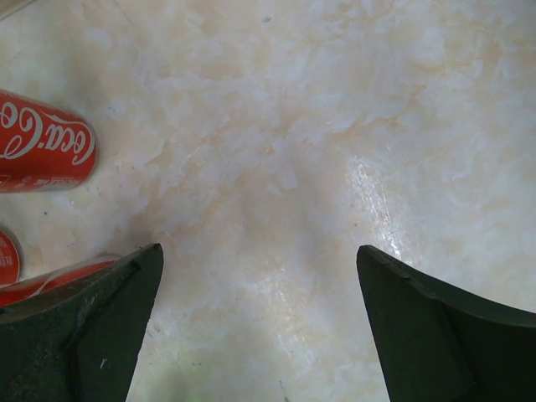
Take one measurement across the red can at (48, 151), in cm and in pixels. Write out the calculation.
True span ≈ 5.7 cm
Edges: (48, 105), (48, 189)
Apparent span = 189 - 105 = 84 px
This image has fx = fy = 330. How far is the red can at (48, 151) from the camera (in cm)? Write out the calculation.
Depth = focal length * true span / apparent span = 330 * 5.7 / 84 = 22.4 cm
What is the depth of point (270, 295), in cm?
25.3
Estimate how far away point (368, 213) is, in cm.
24.2
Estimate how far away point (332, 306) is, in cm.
24.8
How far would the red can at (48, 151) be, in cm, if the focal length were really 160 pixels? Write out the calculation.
Depth = focal length * true span / apparent span = 160 * 5.7 / 84 = 10.9 cm
